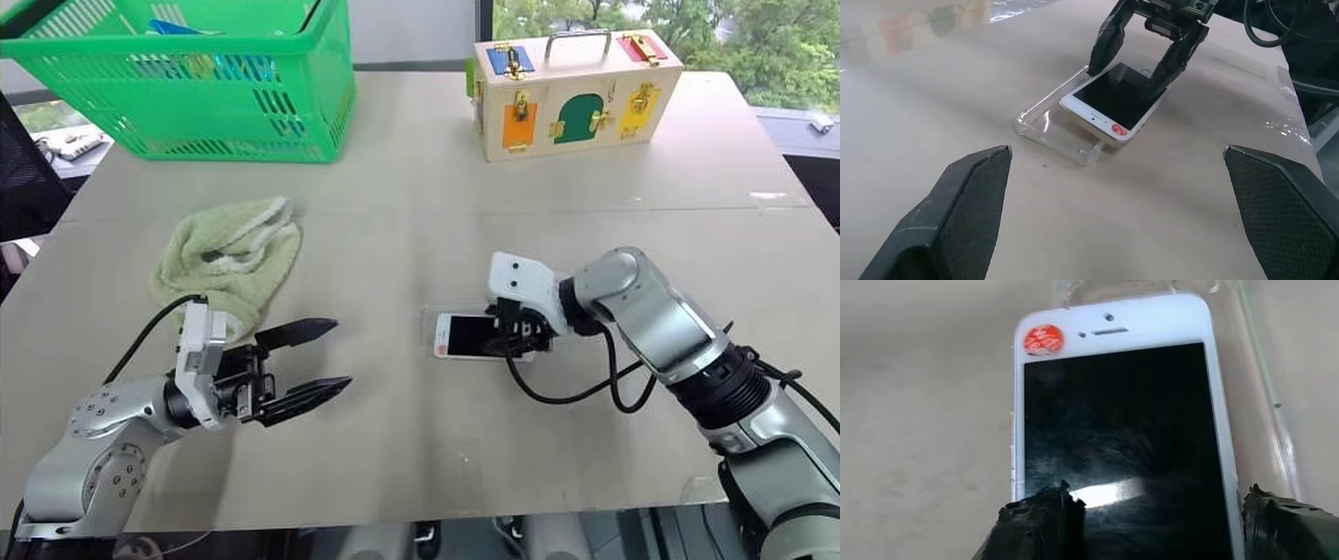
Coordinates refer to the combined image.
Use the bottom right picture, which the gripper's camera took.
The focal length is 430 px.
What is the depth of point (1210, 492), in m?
0.102
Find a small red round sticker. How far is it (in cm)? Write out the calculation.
Location: (1043, 340)
Edge pixels: (1023, 339), (1064, 339)
Size in pixels = 1064 - 1023 = 41 px
Real size ~ 1.2 cm
Distance from the camera = focal length * real size / size in pixels = 430 * 1.2 / 41 = 12.6 cm
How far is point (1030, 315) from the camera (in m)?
0.125
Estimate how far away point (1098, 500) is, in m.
0.105
